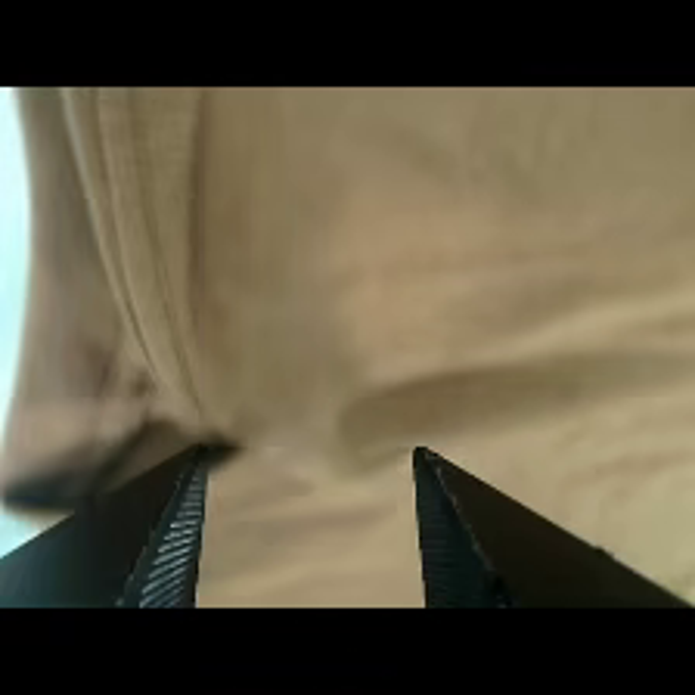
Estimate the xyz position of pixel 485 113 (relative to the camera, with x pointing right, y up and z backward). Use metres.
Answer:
(0.036, 0.055, -0.167)

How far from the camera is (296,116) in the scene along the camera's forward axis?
6.15 inches

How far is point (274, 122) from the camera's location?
156 millimetres

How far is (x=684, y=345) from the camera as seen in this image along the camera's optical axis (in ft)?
0.75

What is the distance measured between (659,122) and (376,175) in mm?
72

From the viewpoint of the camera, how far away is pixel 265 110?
154 mm

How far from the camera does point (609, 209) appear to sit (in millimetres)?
191

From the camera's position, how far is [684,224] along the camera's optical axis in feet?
0.66

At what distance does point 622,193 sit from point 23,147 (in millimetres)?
142

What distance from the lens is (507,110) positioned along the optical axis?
6.63 inches

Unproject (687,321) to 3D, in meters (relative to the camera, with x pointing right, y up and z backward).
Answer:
(0.108, 0.011, -0.222)

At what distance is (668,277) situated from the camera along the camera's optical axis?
210mm

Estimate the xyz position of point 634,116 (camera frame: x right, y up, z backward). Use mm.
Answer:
(74, 58, -178)

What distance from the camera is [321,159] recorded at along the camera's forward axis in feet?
0.54
